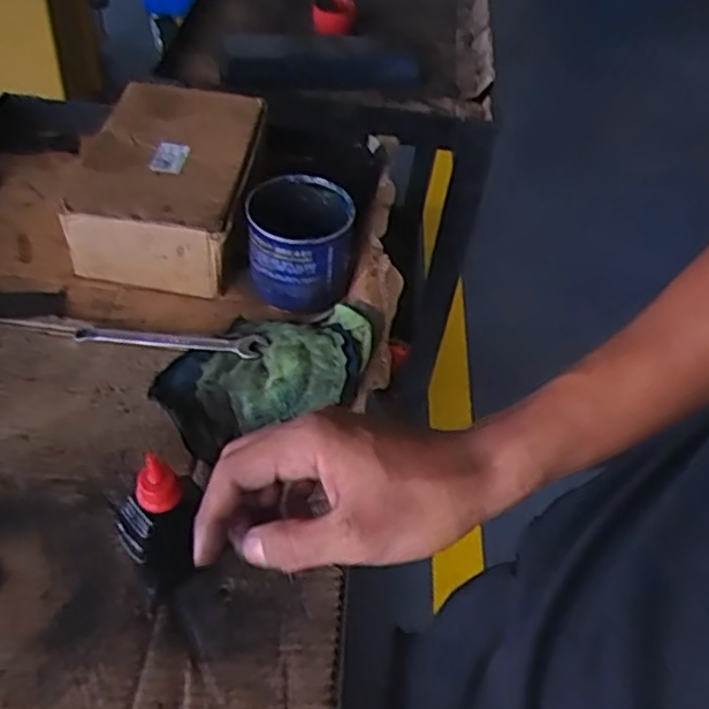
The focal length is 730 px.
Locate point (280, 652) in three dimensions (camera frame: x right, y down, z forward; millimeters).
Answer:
(-50, 201, 497)

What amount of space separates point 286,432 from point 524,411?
12.1 cm

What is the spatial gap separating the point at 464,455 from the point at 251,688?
23.9 centimetres

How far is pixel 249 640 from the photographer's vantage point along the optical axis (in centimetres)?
50.4

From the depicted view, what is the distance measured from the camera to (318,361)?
62.5cm

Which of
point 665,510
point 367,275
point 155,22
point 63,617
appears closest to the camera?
point 665,510

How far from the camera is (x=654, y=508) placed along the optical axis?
0.306m

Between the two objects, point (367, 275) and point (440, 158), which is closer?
point (367, 275)

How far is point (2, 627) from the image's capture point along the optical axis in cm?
49.6

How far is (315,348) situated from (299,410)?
0.058 m

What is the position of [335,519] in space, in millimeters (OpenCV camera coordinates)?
(-9, 79, 352)

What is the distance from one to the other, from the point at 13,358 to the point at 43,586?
22.3cm

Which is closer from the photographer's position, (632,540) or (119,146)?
(632,540)

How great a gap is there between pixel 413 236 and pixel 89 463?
649 mm

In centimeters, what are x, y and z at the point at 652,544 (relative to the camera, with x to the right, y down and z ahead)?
(11.8, 7.5, 29.1)

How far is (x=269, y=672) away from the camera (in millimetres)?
487

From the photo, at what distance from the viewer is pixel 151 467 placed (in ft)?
1.439

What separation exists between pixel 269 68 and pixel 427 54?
30.7cm

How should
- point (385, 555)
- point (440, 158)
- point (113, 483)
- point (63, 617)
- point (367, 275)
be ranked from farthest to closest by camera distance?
point (440, 158), point (367, 275), point (113, 483), point (63, 617), point (385, 555)

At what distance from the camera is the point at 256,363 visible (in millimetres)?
639

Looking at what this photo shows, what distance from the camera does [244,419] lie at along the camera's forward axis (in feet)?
2.001

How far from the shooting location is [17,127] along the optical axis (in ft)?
2.801
